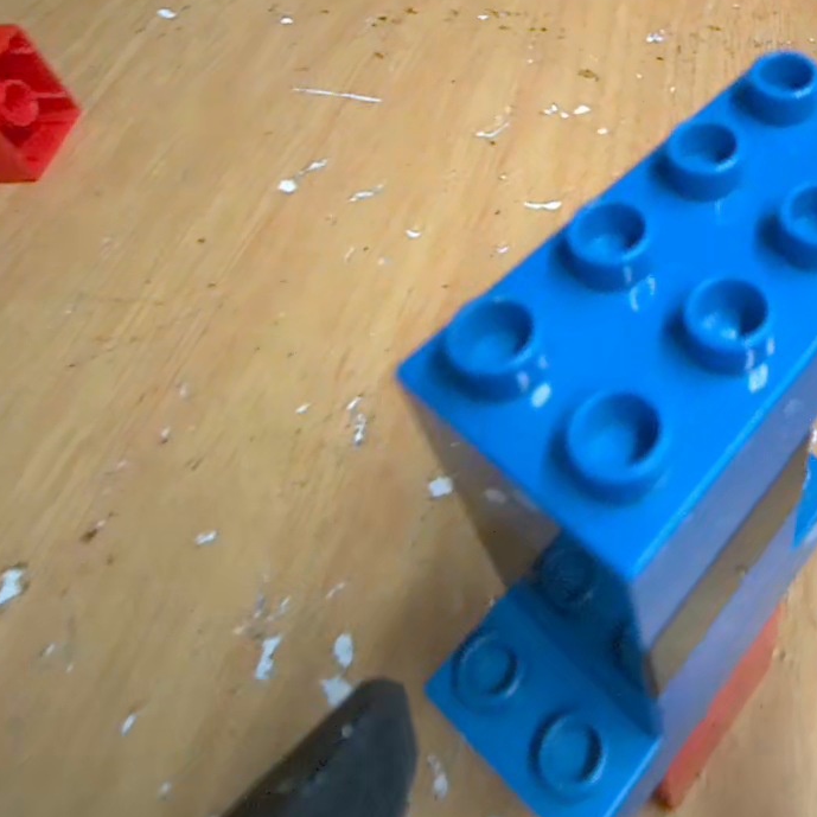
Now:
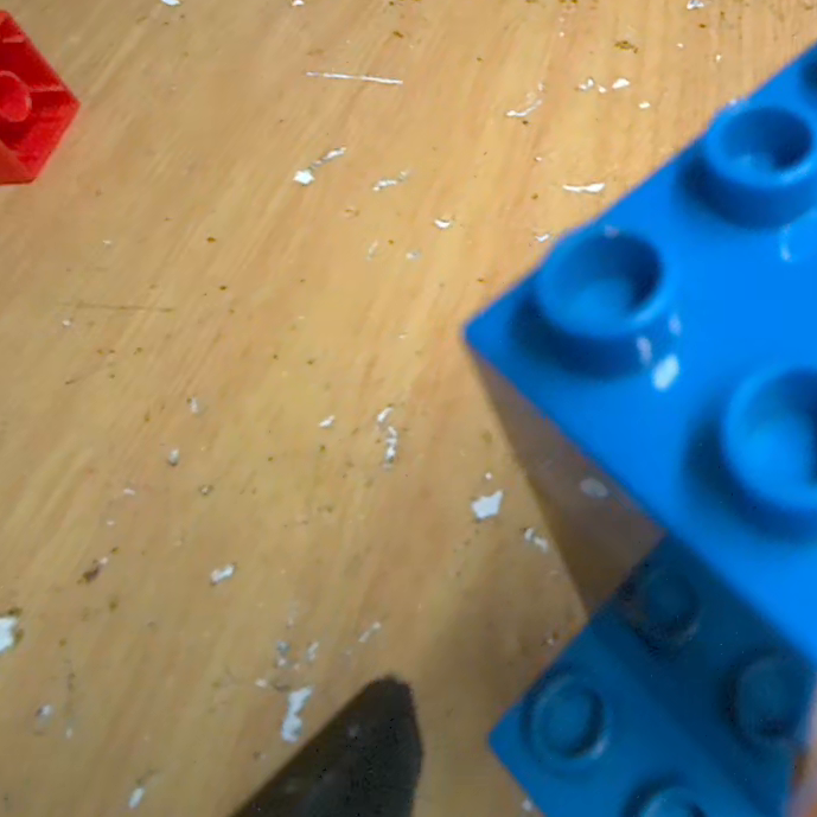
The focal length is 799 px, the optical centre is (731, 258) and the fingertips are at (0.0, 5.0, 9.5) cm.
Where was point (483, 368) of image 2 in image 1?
[410, 397]
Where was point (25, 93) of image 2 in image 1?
[32, 99]
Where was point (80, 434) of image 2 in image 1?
[80, 412]
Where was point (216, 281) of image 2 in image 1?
[205, 279]
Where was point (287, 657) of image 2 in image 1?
[262, 609]
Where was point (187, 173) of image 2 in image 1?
[181, 178]
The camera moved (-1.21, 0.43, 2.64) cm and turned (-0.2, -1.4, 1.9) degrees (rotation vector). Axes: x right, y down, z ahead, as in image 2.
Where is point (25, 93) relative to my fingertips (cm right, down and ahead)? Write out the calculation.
Same point in image 1: (32, 99)
Lens distortion: small
Corrected for the turn = (32, 99) rotated by (0.2, 1.4, -1.9) degrees = (61, 122)
Parallax in x = 61 - 25 = 36 px
Pixels from centre = 61 - 731 = -670 px
Depth = (focal length · move right - pixels from centre · move ahead) / parallax = (799 · (-1.21) - (-670) · 2.64) / 36 = (-966.79 - (-1768.8)) / 36 = 802.01 / 36 = 22.3 cm
Right of the camera ≈ -19.8 cm
Down from the camera ≈ -4.3 cm
Offset = (right, down, depth) - fingertips = (-19.8, -4.3, 22.3) - (0.0, 5.0, 9.5) = (-19.8, -9.3, 12.8) cm
Between the fingers? no
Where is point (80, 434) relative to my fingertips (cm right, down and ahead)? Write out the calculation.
Same point in image 1: (80, 412)
Lens distortion: small
Corrected for the turn = (80, 412) rotated by (0.2, 1.4, -1.9) degrees = (118, 427)
Parallax in x = 118 - 80 = 38 px
Pixels from centre = 118 - 731 = -613 px
Depth = (focal length · move right - pixels from centre · move ahead) / parallax = (799 · (-1.21) - (-613) · 2.64) / 38 = (-966.79 - (-1618.32)) / 38 = 651.53 / 38 = 17.1 cm
Right of the camera ≈ -14.0 cm
Down from the camera ≈ 3.6 cm
Offset = (right, down, depth) - fingertips = (-14.0, 3.6, 17.1) - (0.0, 5.0, 9.5) = (-14.0, -1.4, 7.6) cm
Between the fingers? no
